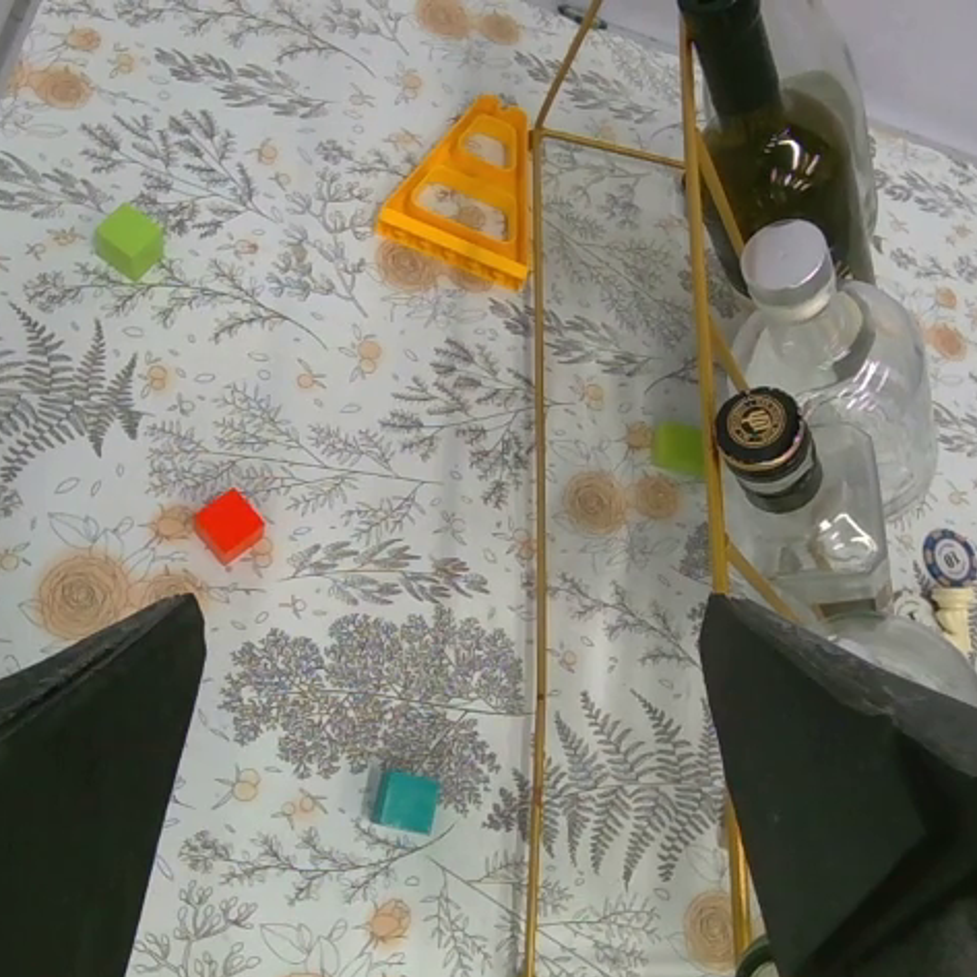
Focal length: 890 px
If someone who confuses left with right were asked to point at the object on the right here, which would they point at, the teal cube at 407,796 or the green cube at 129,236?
the green cube
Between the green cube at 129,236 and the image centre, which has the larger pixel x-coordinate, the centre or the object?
the centre
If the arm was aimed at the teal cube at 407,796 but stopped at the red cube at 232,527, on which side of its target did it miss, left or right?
left
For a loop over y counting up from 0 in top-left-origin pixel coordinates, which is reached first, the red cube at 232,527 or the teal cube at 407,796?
the red cube
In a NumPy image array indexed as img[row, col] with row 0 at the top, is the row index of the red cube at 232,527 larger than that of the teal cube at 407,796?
no
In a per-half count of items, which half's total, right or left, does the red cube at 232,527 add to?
left
